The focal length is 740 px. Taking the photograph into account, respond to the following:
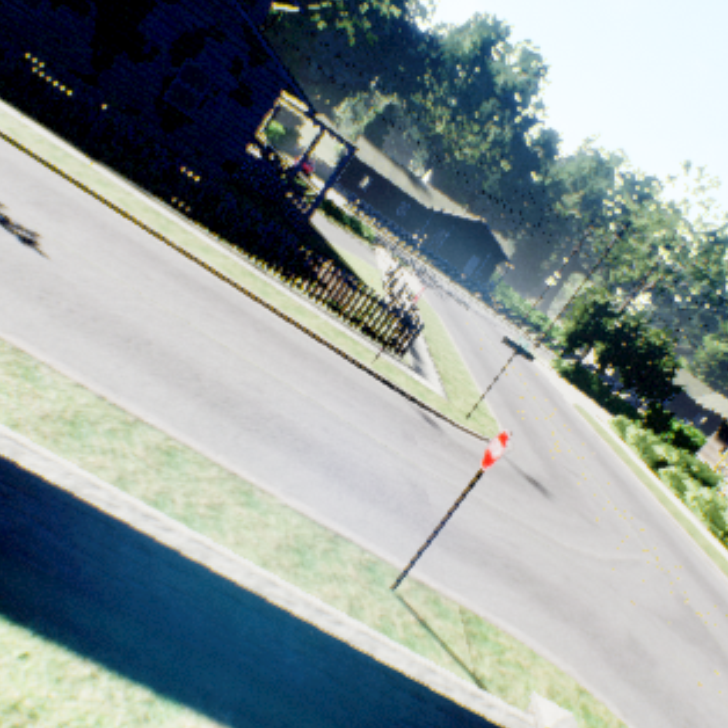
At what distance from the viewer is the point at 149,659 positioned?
219 inches

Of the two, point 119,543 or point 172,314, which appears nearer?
point 119,543

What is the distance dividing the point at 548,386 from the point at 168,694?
124ft

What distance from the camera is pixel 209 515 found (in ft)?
25.3

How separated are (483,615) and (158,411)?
4.88 m

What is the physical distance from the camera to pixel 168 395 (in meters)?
9.97

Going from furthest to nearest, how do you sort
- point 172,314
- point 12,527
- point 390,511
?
point 172,314
point 390,511
point 12,527

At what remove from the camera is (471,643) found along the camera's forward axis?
8.60 metres

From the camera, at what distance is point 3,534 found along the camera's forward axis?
5.61 meters

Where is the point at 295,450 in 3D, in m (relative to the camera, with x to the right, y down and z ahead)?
(-0.95, 1.29, 10.87)

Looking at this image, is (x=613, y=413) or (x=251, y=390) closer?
(x=251, y=390)

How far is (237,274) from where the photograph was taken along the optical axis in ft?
59.2

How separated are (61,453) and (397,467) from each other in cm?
683

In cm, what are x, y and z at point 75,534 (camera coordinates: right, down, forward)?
(-211, 127, 562)

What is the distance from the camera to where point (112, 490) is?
5678mm

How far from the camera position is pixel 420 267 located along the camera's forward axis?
203 ft

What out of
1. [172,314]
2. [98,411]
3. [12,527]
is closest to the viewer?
[12,527]

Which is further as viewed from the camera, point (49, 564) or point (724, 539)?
point (724, 539)

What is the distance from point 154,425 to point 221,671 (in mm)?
3621

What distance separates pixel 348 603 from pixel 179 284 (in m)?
8.80

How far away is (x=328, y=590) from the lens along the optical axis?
7.77m

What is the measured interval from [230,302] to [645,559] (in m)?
12.0

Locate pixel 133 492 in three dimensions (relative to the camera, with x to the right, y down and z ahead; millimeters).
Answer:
(-2177, 1247, 7259)
